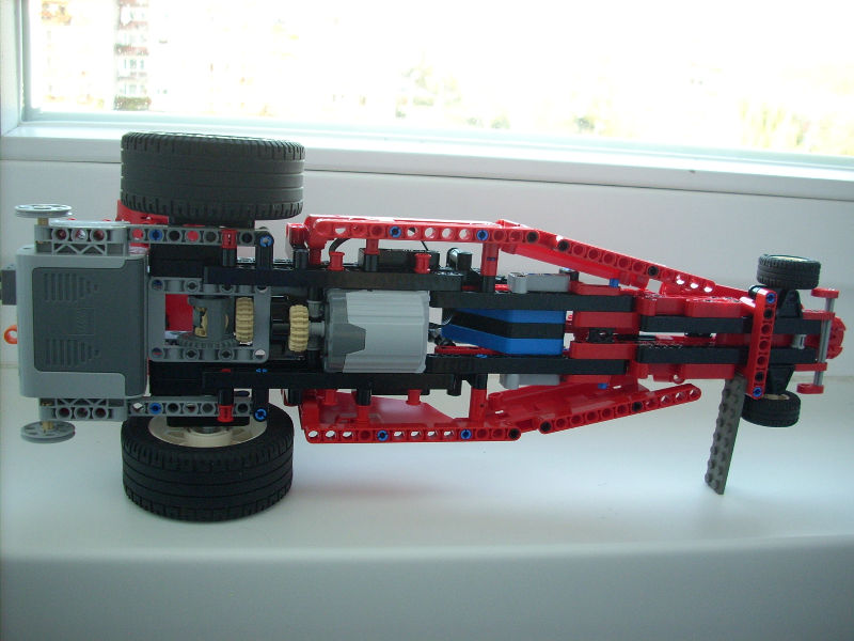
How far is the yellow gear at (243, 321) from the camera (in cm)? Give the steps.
Endpoints: (245, 296), (243, 344)
Physical size ≈ 2.3 cm
Size in the image = √((245 − 243)² + (344 − 296)²) = 48 px
Focal length ≈ 910 px
Depth = focal length × physical size ÷ size in the image = 910 × 2.3 ÷ 48 = 43.6 cm
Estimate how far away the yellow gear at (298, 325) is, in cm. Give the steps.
Endpoints: (300, 304), (298, 353)
Physical size ≈ 2.2 cm
Size in the image = √((300 − 298)² + (353 − 304)²) = 49 px
Depth = focal length × physical size ÷ size in the image = 910 × 2.2 ÷ 49 = 40.9 cm
